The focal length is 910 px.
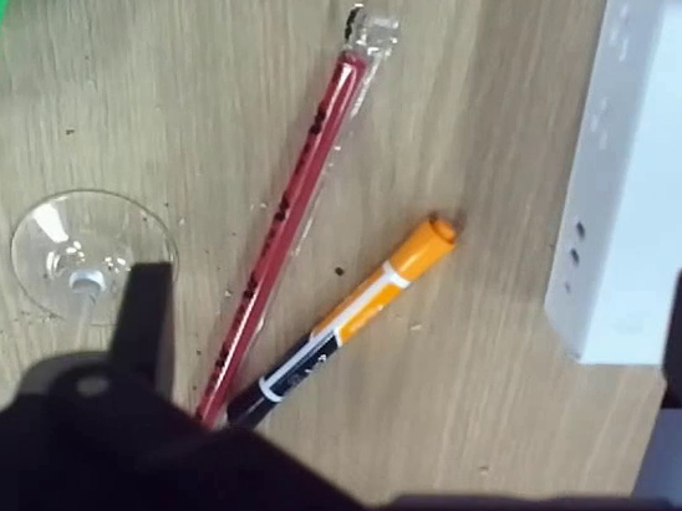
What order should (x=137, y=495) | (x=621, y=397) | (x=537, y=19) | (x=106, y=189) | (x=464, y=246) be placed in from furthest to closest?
1. (x=621, y=397)
2. (x=464, y=246)
3. (x=106, y=189)
4. (x=537, y=19)
5. (x=137, y=495)

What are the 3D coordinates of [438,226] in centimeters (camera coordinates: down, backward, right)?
(-1.4, -43.5, 4.5)

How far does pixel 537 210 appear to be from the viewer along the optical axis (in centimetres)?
44.4

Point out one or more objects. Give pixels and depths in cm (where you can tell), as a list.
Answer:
- orange-and-black marker (351, 317): 45.7 cm
- clear wrapper (376, 32)

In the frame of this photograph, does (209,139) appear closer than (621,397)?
Yes

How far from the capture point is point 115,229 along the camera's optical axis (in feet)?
1.42

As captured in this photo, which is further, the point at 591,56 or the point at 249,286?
the point at 249,286

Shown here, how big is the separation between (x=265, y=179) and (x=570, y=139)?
140 millimetres

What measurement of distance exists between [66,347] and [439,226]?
203mm

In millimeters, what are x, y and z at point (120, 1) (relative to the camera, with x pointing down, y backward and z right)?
(-106, -367, -92)

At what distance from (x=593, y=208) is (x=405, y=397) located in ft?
0.55

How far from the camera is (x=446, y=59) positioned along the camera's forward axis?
395mm

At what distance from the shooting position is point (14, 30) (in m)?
0.37

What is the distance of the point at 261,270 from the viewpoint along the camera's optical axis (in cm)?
44.5

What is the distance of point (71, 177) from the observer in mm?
414

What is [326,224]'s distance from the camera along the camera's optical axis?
0.44m

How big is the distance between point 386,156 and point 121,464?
332 millimetres

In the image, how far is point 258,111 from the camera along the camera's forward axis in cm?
40.3
